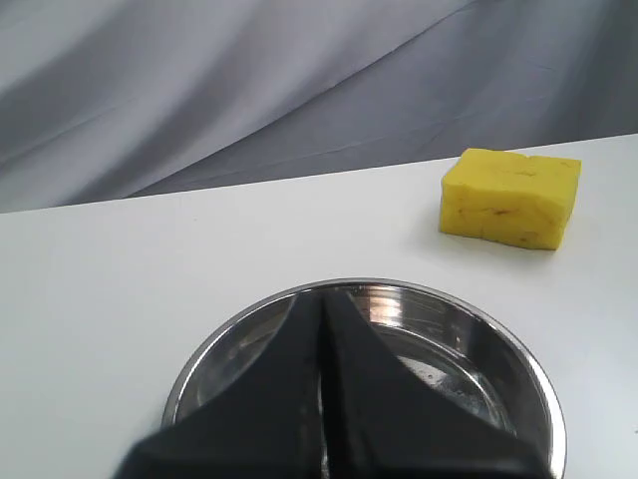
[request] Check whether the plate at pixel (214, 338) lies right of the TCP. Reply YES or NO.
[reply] NO
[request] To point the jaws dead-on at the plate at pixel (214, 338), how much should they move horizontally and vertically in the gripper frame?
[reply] left: 7.6 centimeters, down: 13.7 centimeters
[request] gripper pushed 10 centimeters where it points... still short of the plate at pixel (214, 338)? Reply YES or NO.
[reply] YES
